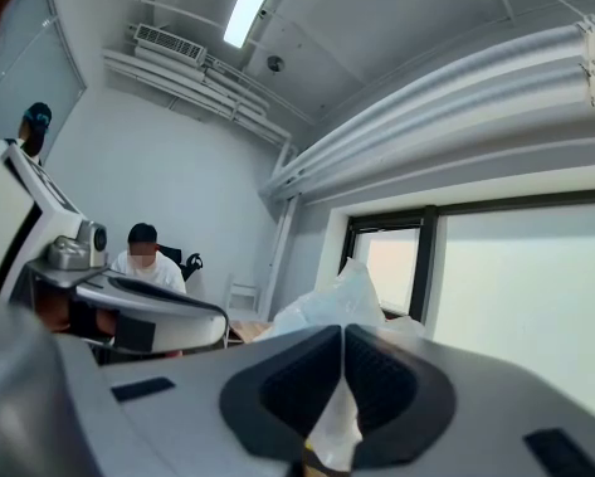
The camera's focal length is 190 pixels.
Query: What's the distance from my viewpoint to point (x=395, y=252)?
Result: Approx. 1.47 m
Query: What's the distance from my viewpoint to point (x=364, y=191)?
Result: Approx. 1.54 m
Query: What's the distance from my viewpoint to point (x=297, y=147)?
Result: Approx. 2.63 m
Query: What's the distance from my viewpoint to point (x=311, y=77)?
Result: Approx. 1.91 m
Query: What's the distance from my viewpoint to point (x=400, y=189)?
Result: Approx. 1.18 m
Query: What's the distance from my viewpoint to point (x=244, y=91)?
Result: Approx. 2.04 m
